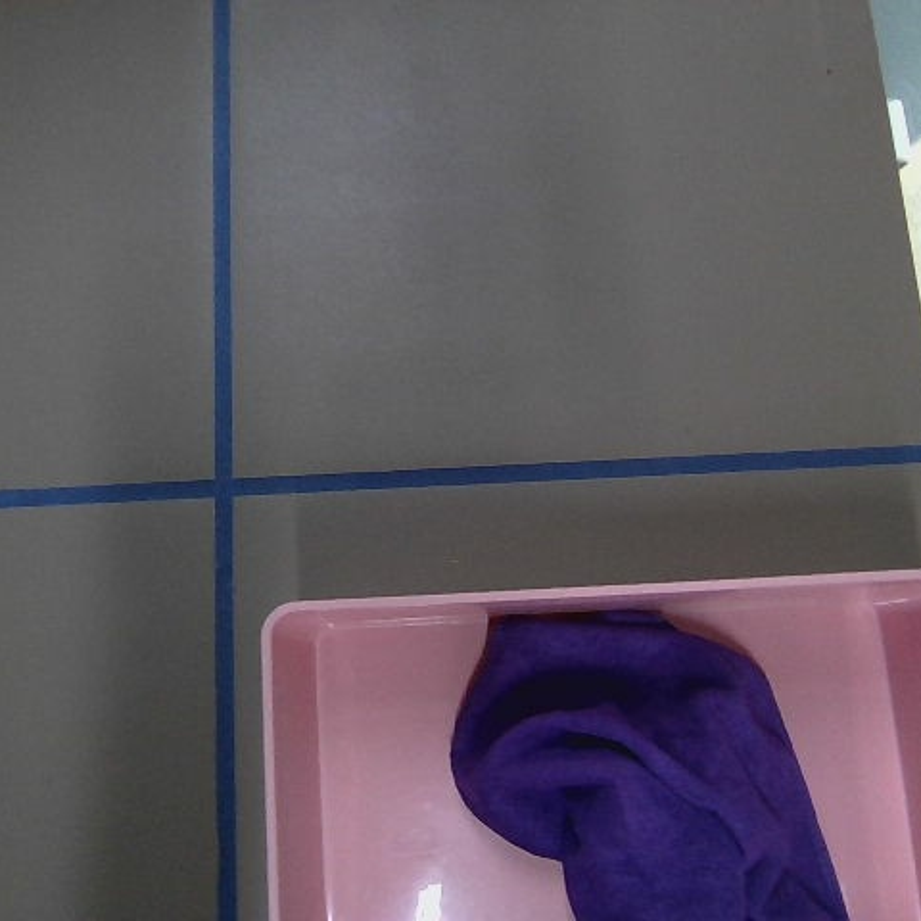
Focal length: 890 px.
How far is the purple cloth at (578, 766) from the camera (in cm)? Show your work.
Physical size: about 16.8 cm
Endpoints: (453, 766), (797, 766)
Size in the image = 797 - 453 = 344 px
Distance from the camera = focal length * physical size / size in the image = 890 * 16.8 / 344 = 43.5 cm
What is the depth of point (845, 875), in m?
0.45
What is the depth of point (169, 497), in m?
0.50
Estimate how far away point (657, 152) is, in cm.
53.0
